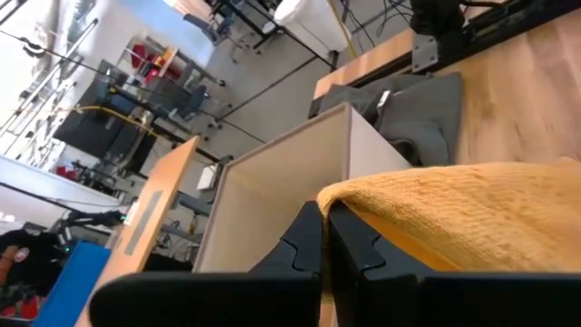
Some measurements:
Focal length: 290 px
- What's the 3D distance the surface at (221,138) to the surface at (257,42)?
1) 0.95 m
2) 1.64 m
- 2
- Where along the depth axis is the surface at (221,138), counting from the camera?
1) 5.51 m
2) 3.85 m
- 2
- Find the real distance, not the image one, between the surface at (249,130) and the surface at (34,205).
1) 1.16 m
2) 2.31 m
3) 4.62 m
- 2
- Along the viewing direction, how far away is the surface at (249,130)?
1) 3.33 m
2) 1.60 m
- 1
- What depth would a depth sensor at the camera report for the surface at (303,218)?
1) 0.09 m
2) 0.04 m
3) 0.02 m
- 1
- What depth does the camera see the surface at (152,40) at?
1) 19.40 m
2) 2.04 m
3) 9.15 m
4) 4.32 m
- 4
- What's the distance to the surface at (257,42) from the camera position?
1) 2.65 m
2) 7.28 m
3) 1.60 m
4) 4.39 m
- 4
